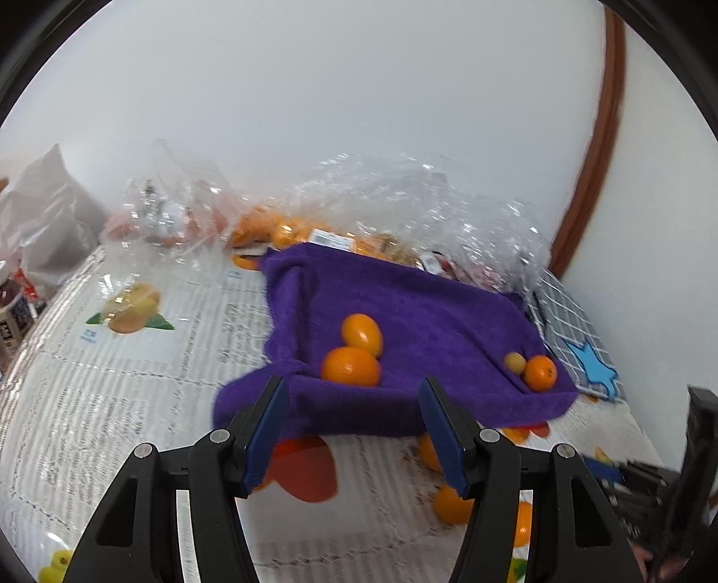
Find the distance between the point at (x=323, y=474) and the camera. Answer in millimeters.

144 mm

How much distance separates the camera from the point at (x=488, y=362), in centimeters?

28.9 cm

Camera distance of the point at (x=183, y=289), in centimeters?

23.3 cm

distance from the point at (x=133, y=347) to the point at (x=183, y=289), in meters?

0.087 m

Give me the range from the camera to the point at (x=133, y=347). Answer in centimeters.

16.2 cm

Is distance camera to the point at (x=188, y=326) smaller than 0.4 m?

yes

